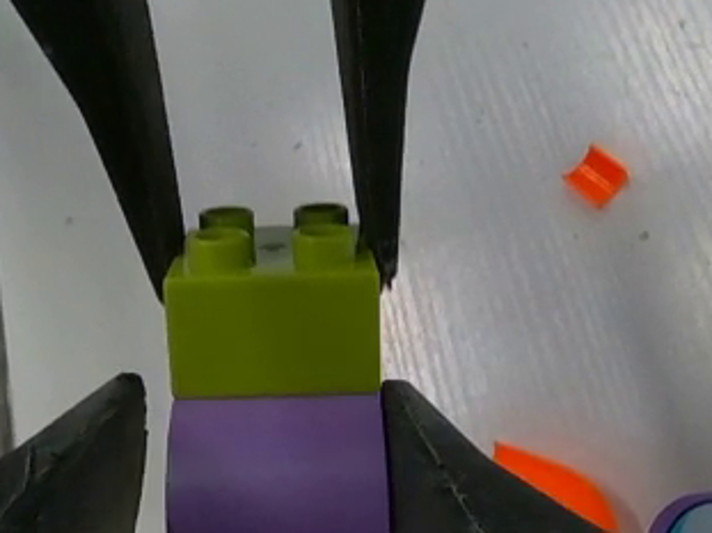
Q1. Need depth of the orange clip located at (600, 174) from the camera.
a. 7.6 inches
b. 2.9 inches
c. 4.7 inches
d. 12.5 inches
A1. d. 12.5 inches

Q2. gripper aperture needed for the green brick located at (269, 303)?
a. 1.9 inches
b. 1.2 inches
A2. b. 1.2 inches

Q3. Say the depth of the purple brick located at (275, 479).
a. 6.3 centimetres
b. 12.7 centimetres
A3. b. 12.7 centimetres

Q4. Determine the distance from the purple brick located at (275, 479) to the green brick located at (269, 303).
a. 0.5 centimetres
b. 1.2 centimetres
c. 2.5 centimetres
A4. c. 2.5 centimetres

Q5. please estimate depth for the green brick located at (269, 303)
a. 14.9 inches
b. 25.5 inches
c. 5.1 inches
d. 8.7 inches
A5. c. 5.1 inches

